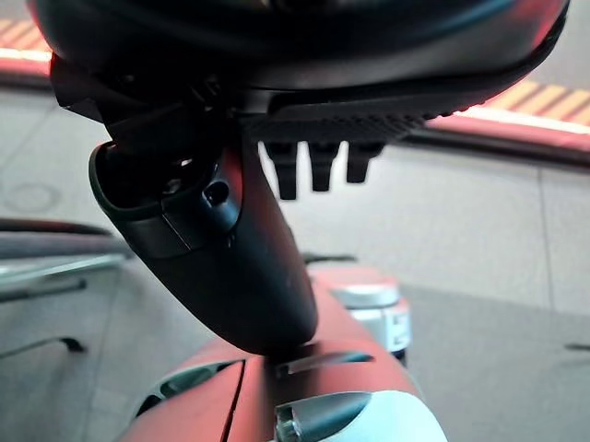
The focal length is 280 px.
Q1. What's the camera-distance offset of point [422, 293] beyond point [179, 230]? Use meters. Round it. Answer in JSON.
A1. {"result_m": 0.57}

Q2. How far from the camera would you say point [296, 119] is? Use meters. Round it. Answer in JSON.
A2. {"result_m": 0.06}

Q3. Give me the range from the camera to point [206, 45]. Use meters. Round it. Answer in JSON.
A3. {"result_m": 0.04}

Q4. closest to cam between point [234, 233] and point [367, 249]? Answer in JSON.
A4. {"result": "point [234, 233]"}

